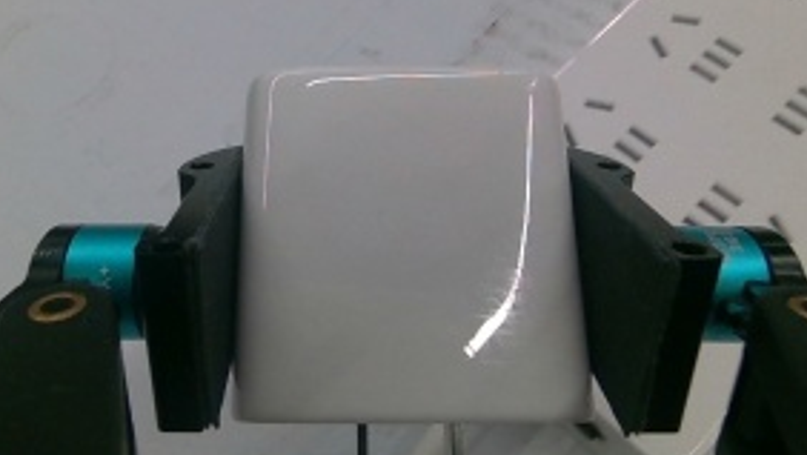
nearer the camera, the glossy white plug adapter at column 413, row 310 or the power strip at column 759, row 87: the glossy white plug adapter
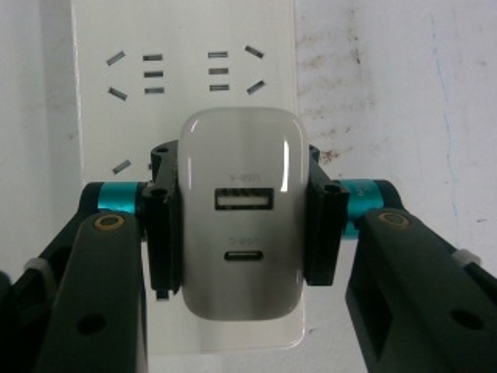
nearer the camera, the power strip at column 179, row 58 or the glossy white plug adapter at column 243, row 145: the glossy white plug adapter
